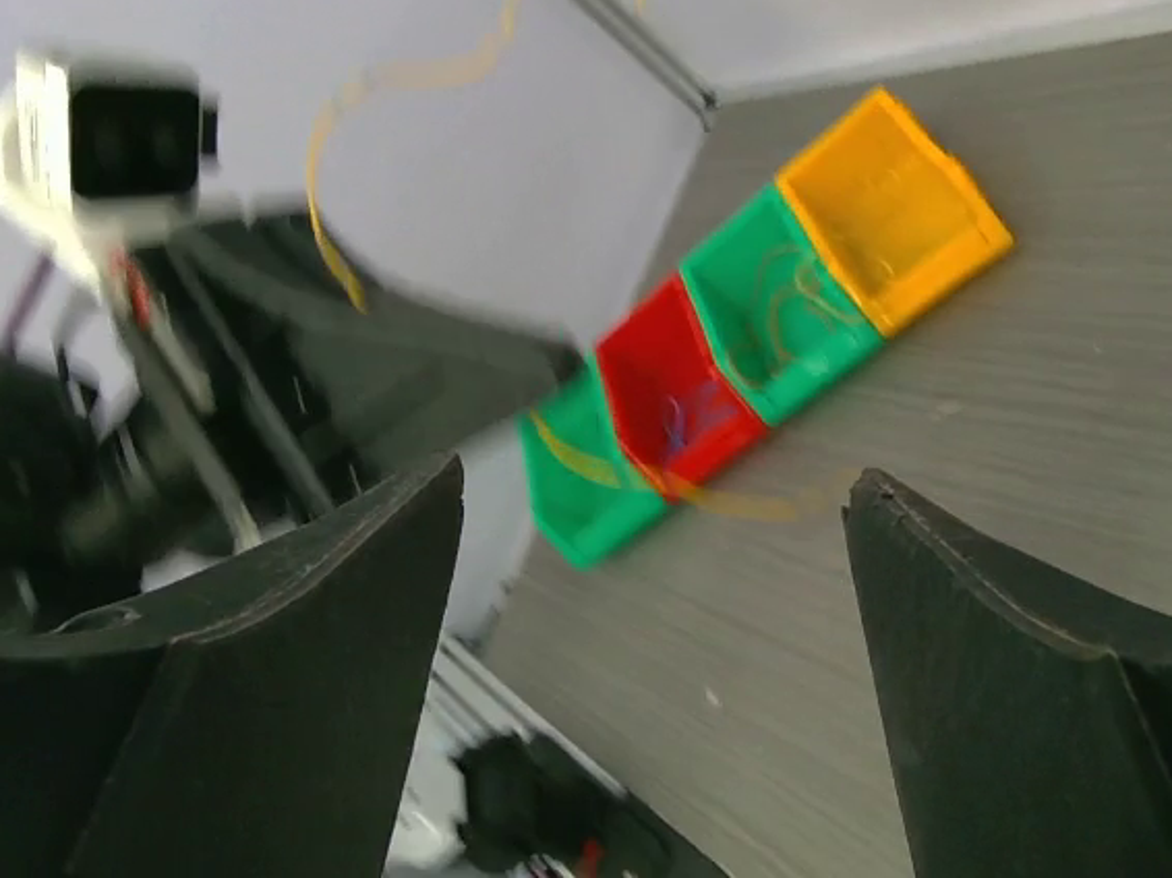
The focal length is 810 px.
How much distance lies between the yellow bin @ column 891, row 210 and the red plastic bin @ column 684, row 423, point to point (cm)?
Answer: 27.6
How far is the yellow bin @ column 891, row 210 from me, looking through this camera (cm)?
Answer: 72.3
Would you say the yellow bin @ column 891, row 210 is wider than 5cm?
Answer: Yep
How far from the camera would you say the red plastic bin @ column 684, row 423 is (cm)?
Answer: 79.3
